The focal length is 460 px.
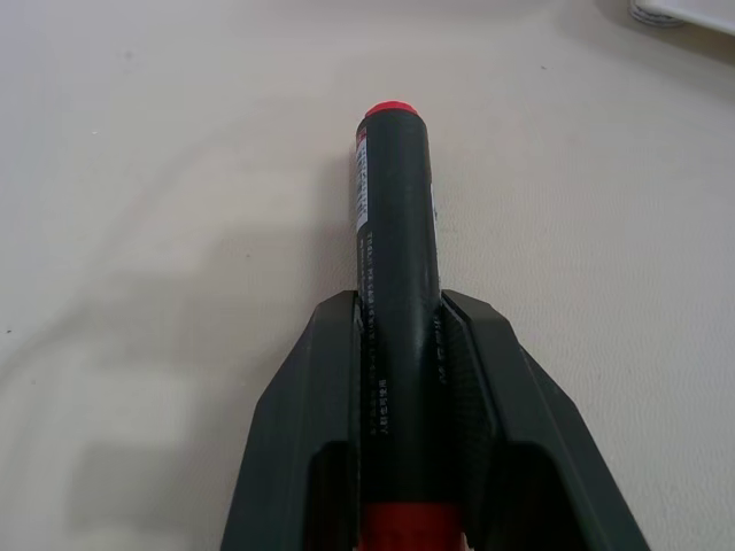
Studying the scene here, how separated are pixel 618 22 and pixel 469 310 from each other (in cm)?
13.3

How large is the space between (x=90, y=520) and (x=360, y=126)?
10.3 centimetres

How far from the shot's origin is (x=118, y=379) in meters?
0.099

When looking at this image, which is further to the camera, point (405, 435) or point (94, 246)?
point (94, 246)

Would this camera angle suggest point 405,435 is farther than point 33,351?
No

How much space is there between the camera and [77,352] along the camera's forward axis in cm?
10.2

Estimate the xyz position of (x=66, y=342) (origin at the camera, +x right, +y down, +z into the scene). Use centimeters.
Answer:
(-7.0, 1.5, 10.4)

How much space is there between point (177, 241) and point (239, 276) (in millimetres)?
20

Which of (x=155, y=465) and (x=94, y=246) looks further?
(x=94, y=246)

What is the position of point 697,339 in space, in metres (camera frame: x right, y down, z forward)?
(0.072, 0.014, 0.098)

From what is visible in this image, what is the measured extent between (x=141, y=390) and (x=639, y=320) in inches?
4.35

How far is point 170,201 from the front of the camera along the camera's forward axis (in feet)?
0.401

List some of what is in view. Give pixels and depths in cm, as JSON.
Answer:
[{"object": "red marker", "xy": [393, 219], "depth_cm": 9.6}]

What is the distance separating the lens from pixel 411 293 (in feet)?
0.289

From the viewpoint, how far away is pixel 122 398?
0.097 m

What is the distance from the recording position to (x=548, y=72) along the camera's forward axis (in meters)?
0.140

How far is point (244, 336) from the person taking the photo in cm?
10.3

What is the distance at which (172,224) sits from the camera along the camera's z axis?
0.119m
